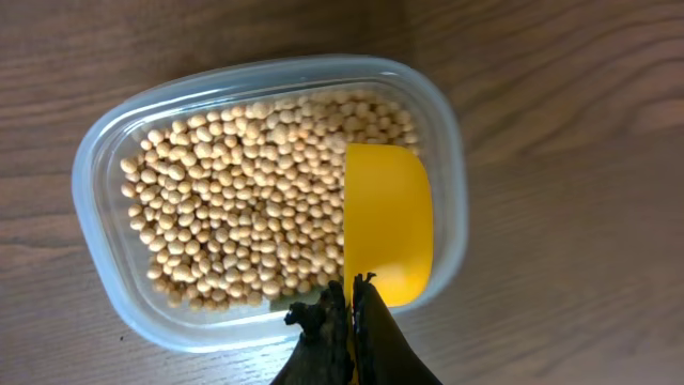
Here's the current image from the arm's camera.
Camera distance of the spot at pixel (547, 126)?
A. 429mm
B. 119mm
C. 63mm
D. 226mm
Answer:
D.
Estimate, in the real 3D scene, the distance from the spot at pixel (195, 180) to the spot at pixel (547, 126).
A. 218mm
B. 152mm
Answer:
A.
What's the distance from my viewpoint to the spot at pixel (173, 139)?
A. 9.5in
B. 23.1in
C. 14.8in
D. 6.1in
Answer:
D.
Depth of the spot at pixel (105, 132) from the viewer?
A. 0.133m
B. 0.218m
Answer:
A.
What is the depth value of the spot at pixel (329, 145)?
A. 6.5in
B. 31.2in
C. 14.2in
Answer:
A.
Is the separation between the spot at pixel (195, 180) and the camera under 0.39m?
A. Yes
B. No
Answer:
A.
